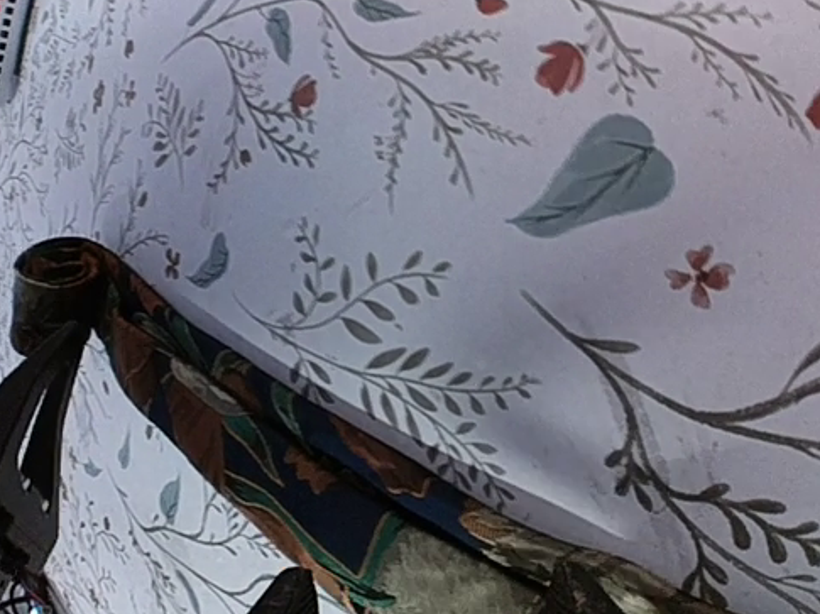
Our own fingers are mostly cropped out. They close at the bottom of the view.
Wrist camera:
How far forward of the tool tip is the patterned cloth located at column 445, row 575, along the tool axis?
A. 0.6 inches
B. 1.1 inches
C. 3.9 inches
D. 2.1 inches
A
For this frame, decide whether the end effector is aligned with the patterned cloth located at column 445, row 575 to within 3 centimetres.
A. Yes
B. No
A
